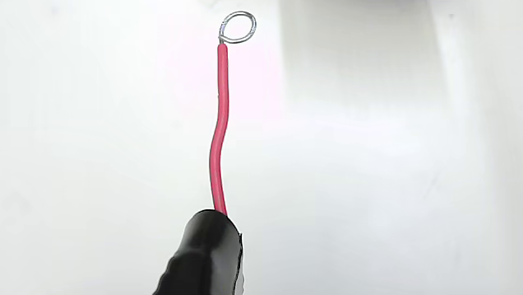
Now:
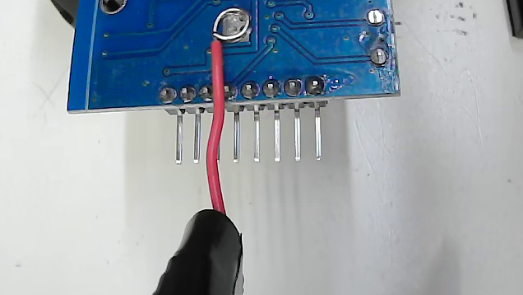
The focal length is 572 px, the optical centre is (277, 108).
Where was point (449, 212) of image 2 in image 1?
[502, 84]
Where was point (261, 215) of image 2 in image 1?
[383, 79]
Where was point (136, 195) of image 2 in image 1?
[290, 67]
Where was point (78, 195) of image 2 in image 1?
[240, 68]
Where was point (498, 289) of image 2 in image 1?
out of view
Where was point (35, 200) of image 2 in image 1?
[198, 73]
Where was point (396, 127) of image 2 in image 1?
[464, 34]
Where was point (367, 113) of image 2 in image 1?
[445, 25]
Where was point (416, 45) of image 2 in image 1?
out of view
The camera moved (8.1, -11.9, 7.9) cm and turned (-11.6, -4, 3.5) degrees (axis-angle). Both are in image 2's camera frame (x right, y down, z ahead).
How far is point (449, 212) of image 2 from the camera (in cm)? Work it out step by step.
Match in image 1: (502, 84)
Lens distortion: too large to triangulate
Depth by eye ~ 19.8 cm
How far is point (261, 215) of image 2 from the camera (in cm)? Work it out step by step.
Match in image 1: (383, 79)
Lens distortion: small
With the camera's turn undone = (383, 79) rotated by (11.6, 4, -3.5) degrees = (424, -49)
Disparity in y = -49 - 215 = -264 px
Pixels from centre = -49 - 108 = -157 px
Depth = (focal length * move down - pixels from centre * move ahead) / disparity = (572 * (-11.9) - (-157) * 7.9) / (-264) = (-6806.8 - (-1240.3)) / (-264) = -5566.5 / (-264) = 21.1 cm
